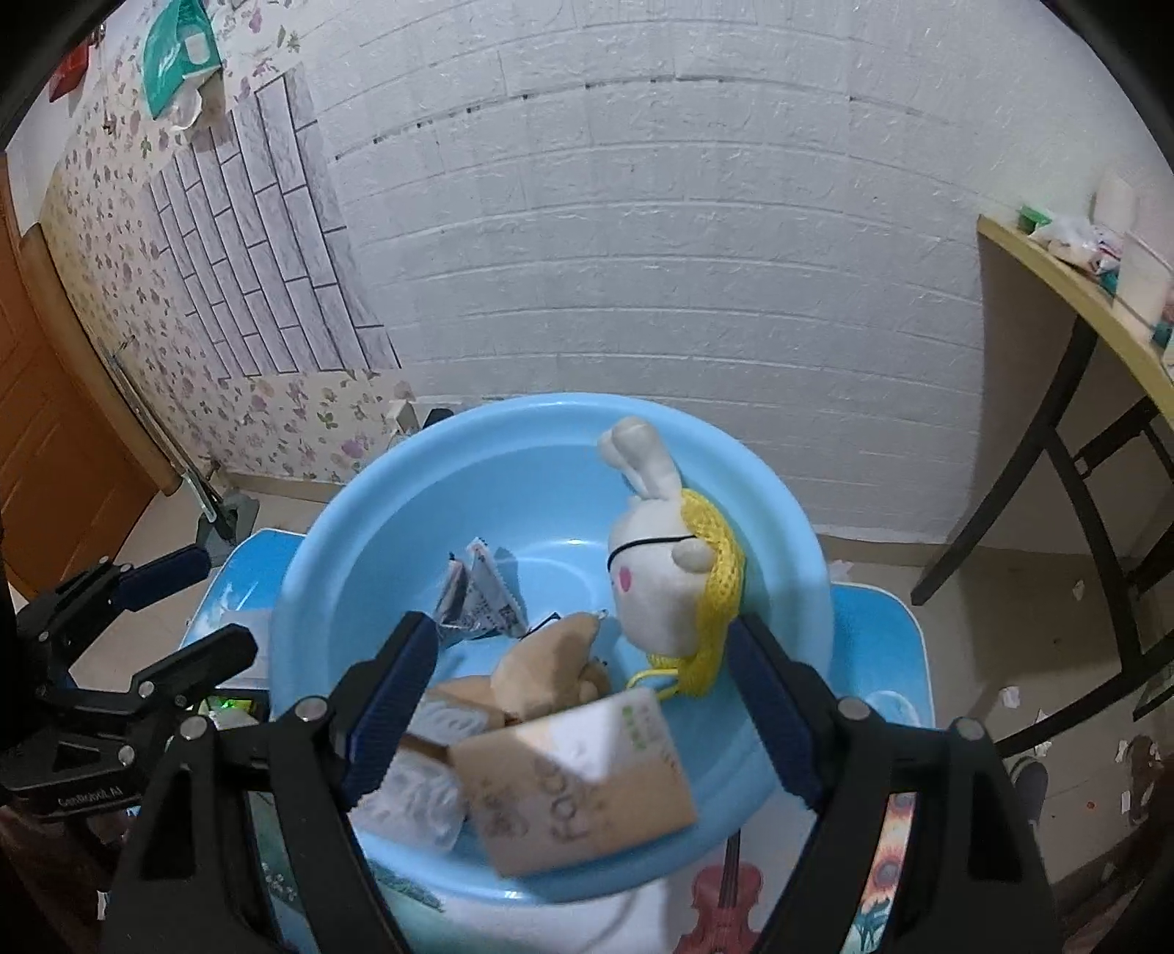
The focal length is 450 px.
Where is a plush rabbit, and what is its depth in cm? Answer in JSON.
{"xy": [674, 558], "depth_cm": 17.6}
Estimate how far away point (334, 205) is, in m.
0.505
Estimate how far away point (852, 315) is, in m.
0.480
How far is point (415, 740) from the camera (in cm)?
13.7
